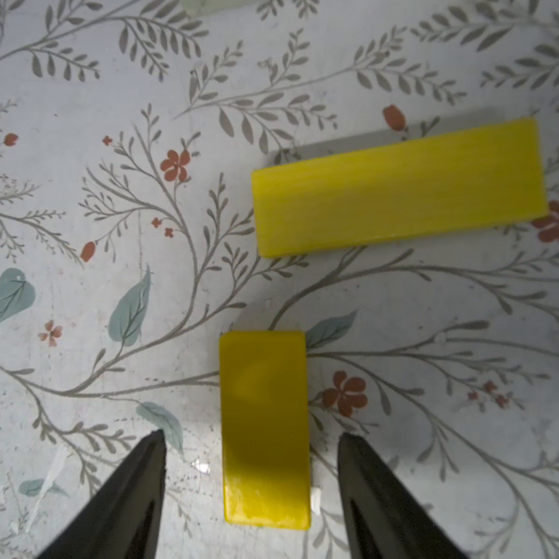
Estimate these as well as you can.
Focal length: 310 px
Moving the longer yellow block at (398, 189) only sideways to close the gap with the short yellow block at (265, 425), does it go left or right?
Left
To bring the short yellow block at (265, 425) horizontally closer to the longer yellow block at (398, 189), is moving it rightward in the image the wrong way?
No
